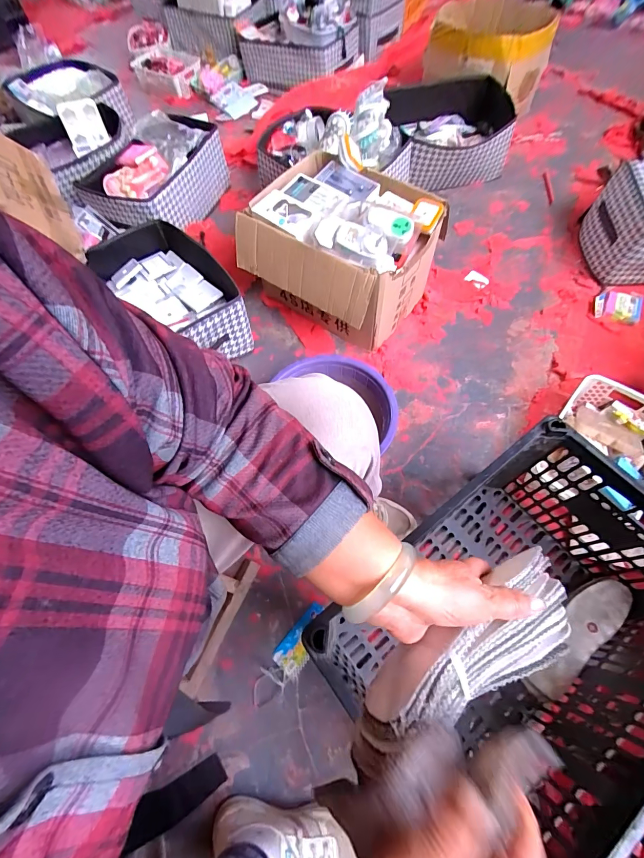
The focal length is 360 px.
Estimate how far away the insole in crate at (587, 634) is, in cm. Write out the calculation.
Edges: (622, 583), (529, 692)
Real size ≈ 24.4 cm
Size in the image = √((622 - 529)² + (692 - 583)²) = 143 px
Distance from the camera = focal length · real size / size in the image = 360 · 24.4 / 143 = 61.4 cm
